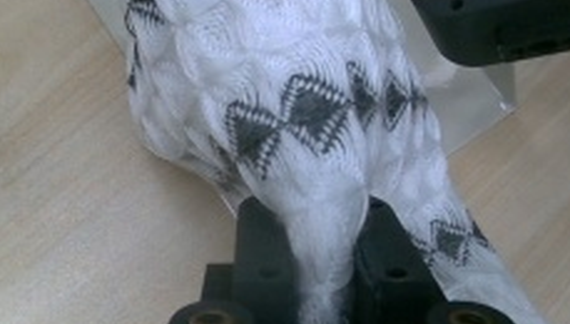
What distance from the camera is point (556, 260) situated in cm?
15.0

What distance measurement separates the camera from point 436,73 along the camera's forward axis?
16.3 cm

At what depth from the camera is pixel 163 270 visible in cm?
13.3

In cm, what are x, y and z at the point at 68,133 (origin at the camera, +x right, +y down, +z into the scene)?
(-5.7, -0.8, 14.1)

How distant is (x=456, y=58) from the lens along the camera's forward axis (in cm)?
14.1

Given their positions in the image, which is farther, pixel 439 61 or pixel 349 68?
pixel 439 61

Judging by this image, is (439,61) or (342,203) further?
(439,61)

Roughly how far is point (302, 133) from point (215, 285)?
2.7 centimetres

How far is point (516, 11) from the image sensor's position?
0.125 metres

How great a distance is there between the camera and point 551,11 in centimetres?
12.4

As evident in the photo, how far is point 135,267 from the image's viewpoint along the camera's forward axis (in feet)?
0.434

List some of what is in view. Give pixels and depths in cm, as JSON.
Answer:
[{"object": "cloth", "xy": [292, 66], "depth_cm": 8.2}]

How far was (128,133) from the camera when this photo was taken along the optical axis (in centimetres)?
14.4

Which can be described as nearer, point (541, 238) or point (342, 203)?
point (342, 203)

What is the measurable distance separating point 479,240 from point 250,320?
0.053 m

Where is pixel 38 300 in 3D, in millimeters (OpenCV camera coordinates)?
(-60, 34, 127)

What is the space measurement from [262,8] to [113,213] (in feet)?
0.250

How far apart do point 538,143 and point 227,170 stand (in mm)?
108
